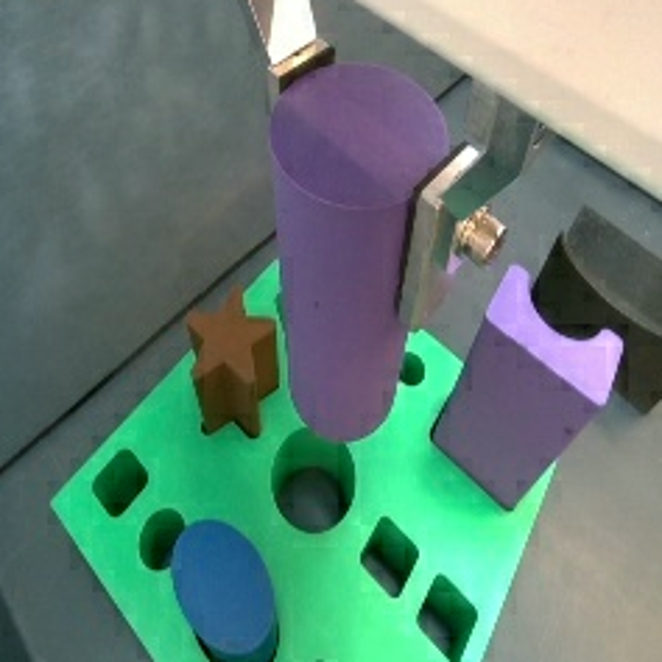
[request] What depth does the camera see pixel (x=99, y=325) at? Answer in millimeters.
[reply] 341 millimeters.
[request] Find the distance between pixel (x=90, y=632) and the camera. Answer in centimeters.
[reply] 26.9 centimeters.
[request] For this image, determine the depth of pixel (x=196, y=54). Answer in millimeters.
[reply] 374 millimeters.
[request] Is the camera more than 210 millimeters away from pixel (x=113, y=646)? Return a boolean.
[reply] True
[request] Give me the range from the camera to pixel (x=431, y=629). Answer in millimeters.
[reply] 279 millimeters.
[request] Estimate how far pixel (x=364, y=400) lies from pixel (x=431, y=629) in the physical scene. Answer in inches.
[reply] 6.9 inches.
